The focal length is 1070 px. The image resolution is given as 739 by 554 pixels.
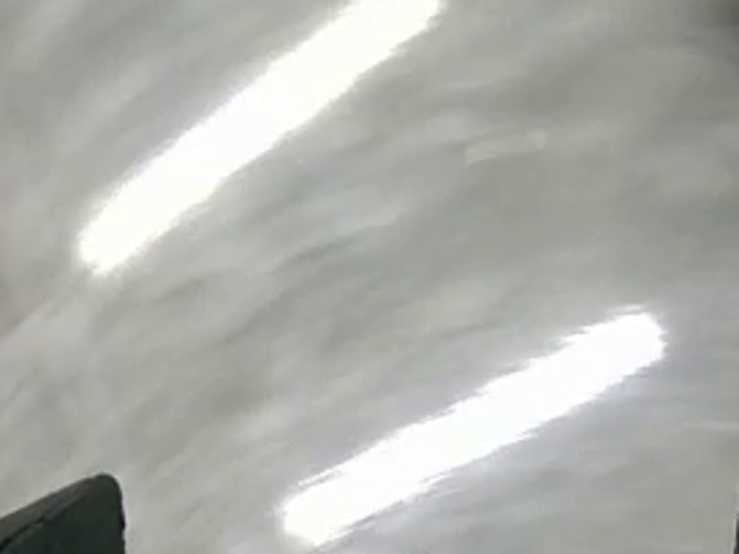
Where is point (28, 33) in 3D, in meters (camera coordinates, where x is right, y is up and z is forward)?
(-0.094, 0.067, 0.313)

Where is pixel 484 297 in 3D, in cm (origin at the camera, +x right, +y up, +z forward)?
(3.2, -0.6, 29.6)

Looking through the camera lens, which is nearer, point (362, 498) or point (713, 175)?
point (713, 175)

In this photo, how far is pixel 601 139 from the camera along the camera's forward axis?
0.271m

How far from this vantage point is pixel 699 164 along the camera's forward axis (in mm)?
265

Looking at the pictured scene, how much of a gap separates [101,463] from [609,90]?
207mm

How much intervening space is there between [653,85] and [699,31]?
17 millimetres

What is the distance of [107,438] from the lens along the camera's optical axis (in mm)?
356

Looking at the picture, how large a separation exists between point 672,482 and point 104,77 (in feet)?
0.645

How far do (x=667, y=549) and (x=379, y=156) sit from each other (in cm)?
14.2

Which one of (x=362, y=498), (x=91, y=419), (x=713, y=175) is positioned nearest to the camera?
(x=713, y=175)

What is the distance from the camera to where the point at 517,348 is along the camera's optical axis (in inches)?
11.72

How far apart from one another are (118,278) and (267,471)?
7.5cm

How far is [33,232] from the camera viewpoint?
0.337 meters

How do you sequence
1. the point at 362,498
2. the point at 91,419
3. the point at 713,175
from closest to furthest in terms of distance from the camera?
the point at 713,175 → the point at 362,498 → the point at 91,419

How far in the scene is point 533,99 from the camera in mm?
273

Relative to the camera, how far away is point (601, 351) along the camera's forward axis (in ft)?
0.951

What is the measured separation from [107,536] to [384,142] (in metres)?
0.166

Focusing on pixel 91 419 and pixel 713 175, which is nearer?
pixel 713 175

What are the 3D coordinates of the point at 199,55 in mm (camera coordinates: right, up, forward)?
(-45, 59, 299)

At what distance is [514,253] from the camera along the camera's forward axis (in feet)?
0.948

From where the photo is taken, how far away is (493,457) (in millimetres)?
312
